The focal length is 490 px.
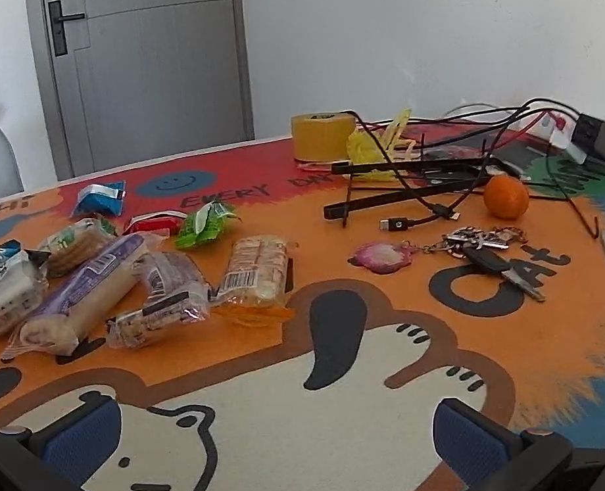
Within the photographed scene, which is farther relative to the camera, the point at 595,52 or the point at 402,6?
the point at 402,6

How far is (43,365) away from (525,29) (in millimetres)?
797

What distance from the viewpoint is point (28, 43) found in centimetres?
160.0

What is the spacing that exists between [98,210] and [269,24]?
1432 mm

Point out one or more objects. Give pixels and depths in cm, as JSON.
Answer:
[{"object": "round table", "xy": [600, 380], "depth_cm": 22.8}, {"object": "tape roll", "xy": [321, 135], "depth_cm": 57.0}]

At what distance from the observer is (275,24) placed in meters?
1.632

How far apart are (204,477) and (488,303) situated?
20.6cm

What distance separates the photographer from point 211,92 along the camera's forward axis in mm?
2011

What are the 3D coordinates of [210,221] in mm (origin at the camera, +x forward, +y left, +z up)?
(379, 72, 19)

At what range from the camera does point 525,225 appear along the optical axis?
0.407 metres

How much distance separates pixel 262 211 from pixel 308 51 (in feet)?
3.779

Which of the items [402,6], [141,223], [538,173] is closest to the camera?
[141,223]

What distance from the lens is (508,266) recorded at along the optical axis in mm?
335

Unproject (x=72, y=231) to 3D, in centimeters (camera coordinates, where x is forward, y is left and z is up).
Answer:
(36.5, 18.4, 1.3)

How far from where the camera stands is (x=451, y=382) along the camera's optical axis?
0.240m

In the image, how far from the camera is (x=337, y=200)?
47.2 cm

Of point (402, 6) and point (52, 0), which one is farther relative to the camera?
point (52, 0)

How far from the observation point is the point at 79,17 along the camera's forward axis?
1.653 meters
